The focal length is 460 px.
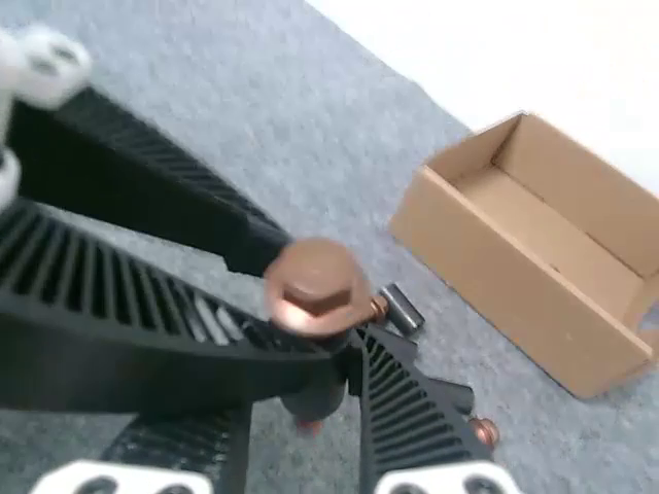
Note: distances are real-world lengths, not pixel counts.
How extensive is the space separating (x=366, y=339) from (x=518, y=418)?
9.19 inches

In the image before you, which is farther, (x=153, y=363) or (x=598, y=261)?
(x=598, y=261)

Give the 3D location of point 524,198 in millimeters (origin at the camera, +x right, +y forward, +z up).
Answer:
(186, 468, 50)

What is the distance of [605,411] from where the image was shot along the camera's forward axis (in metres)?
0.327

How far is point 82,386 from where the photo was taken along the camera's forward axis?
2.91 inches

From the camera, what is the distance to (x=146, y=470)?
71 millimetres

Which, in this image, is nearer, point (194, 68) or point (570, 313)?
point (570, 313)

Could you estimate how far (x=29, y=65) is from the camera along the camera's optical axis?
0.314ft

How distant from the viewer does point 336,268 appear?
0.096 meters

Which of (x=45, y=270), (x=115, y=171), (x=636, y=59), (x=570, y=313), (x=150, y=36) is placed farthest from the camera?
(x=150, y=36)

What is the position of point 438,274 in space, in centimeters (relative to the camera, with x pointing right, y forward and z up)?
(7.6, 36.1, -2.1)

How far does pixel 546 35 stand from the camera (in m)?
0.455

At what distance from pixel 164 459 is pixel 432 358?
25.6 cm

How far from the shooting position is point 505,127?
44.4 cm

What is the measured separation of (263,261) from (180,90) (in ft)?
1.142

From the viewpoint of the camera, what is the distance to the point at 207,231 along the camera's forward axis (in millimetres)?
119

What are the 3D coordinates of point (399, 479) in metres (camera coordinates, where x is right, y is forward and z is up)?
(0.009, 0.074, -0.037)

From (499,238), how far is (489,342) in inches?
3.13

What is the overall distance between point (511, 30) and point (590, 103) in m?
0.109

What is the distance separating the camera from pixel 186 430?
0.085m

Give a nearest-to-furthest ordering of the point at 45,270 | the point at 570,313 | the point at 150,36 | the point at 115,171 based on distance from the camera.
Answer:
the point at 45,270
the point at 115,171
the point at 570,313
the point at 150,36

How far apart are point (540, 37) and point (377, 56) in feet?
0.652

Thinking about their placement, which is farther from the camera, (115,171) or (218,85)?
(218,85)
